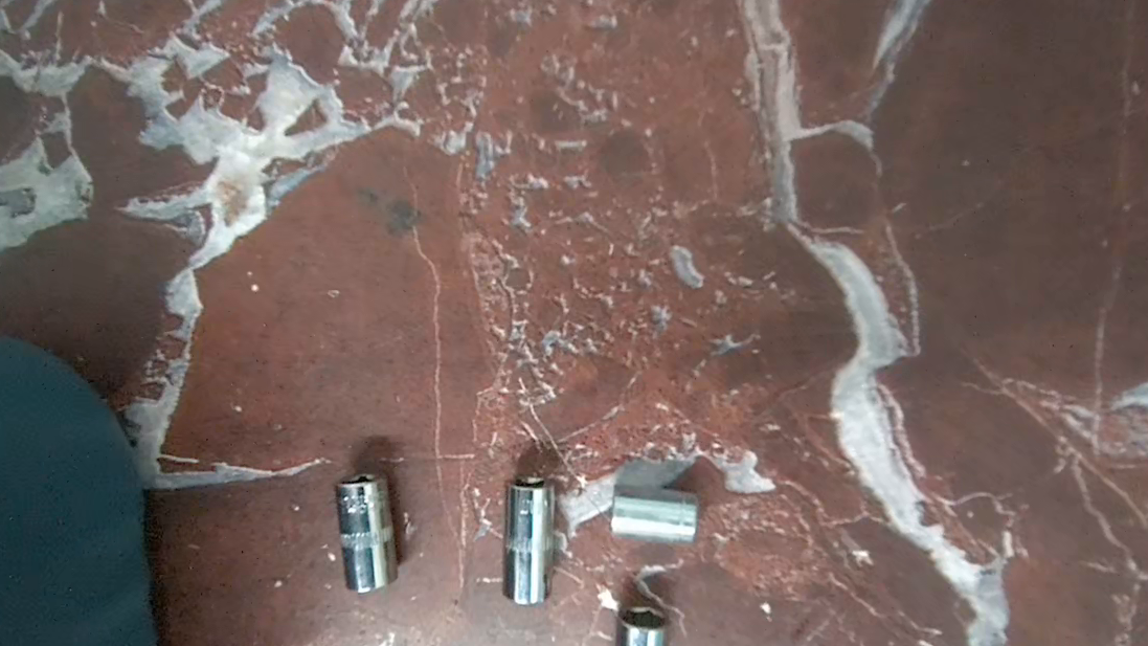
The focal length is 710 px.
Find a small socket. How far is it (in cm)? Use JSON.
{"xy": [364, 491], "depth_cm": 16.8}
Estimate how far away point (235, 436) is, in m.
0.182
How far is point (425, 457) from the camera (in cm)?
17.5
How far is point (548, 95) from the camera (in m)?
0.160
